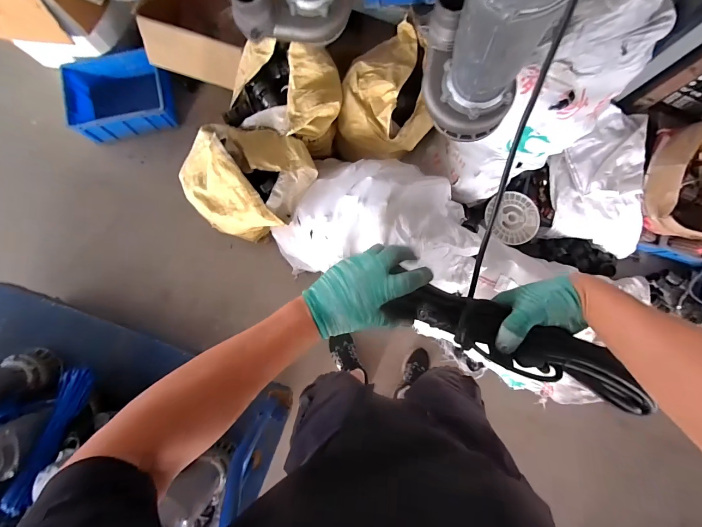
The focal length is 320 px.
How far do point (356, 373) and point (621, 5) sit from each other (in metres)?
1.262

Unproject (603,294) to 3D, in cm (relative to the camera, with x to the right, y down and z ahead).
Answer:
(28.2, 3.4, 35.6)

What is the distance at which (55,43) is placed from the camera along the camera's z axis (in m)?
1.287

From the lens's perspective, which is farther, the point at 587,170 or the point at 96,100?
the point at 96,100

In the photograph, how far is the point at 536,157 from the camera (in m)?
1.062

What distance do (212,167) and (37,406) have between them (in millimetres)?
998

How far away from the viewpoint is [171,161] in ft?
5.180

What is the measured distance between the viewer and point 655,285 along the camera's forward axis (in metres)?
1.411

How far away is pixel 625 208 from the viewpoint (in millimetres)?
1231

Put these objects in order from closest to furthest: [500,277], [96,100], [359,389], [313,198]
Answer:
[359,389], [313,198], [500,277], [96,100]

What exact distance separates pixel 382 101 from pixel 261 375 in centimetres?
96.1

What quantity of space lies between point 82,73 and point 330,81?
1.188 meters

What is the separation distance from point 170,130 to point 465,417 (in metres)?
1.640

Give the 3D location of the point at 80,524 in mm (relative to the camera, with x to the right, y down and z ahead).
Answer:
(-190, 183, 224)

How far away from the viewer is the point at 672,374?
0.971 feet

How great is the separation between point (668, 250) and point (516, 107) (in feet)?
3.634

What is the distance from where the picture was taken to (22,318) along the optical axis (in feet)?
3.758

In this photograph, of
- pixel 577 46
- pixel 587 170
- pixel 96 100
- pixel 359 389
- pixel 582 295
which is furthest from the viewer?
pixel 96 100

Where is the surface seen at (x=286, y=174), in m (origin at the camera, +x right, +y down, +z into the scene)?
(-0.210, -0.288, 1.036)

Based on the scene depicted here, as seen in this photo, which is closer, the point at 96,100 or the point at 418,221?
the point at 418,221

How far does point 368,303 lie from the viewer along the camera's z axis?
38.2 centimetres

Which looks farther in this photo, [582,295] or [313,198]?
[313,198]

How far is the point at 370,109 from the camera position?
1057 millimetres
